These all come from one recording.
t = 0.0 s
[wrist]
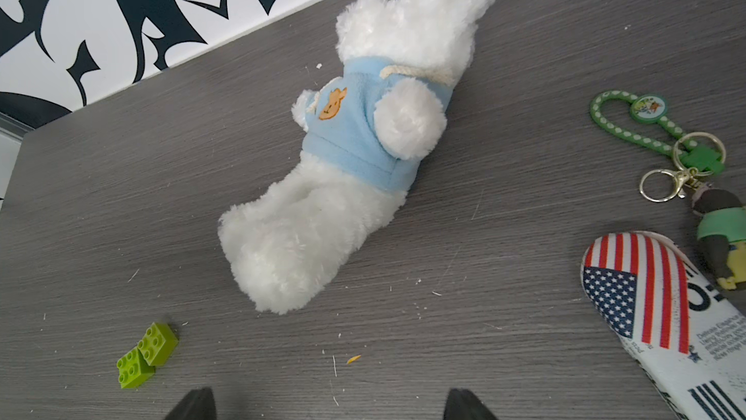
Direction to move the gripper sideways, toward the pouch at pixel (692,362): right.
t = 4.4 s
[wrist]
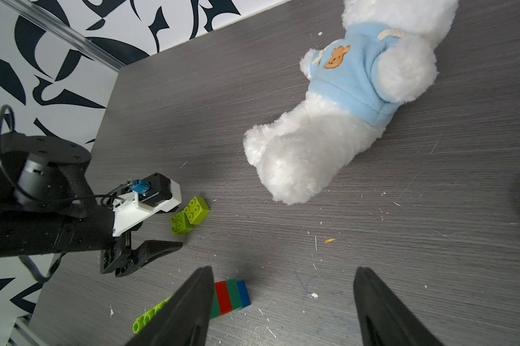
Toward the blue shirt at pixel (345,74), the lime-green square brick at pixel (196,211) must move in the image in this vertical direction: up.
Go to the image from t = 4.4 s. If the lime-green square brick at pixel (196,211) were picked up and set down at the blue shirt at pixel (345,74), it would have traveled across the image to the right.
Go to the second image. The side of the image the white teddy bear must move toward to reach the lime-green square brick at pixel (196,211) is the left.
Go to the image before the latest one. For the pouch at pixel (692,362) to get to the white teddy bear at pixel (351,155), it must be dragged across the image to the left.
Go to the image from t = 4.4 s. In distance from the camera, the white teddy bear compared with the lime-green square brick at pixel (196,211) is closer.
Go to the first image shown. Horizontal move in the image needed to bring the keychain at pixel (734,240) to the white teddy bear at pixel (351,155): left.
